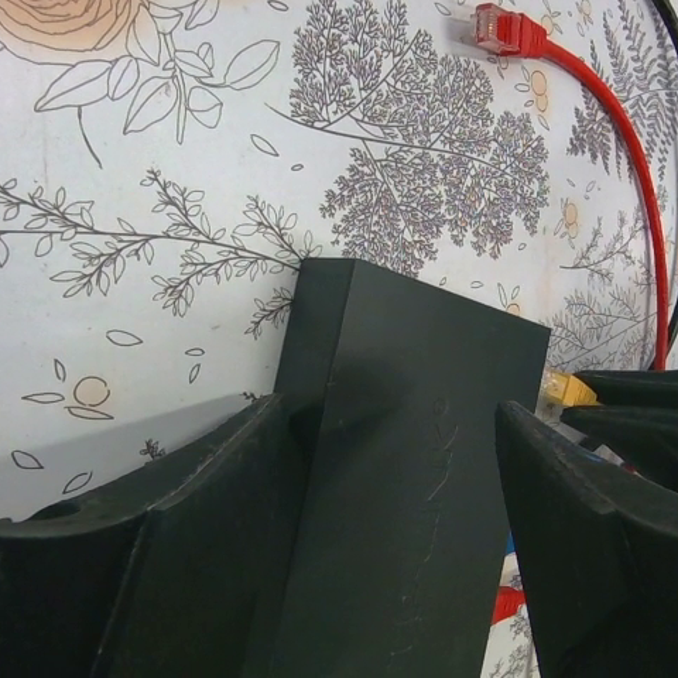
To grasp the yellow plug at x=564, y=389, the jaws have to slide right.
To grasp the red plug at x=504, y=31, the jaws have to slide right.
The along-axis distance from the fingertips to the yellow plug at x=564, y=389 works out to 5.3 cm.
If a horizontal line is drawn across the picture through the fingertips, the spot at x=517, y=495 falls below it.
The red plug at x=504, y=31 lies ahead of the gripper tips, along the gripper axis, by 12.4 cm.
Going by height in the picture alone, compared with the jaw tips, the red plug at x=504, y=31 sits higher.
